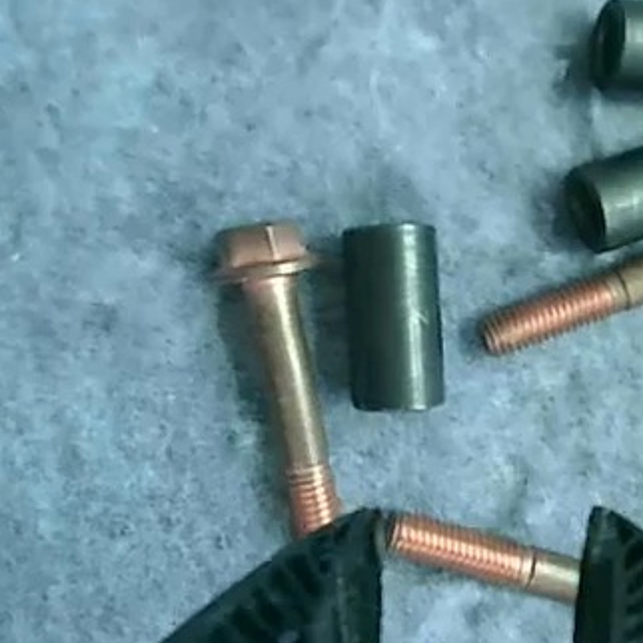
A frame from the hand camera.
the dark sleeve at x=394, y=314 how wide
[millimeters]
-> 17 millimeters
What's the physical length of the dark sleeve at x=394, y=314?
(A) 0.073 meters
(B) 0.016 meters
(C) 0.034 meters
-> (C)
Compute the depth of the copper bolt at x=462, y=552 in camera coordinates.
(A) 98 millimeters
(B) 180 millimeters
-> (B)
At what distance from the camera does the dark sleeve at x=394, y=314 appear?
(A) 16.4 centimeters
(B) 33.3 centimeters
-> (A)
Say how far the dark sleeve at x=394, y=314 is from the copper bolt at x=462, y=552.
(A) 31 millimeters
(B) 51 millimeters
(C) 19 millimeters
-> (B)
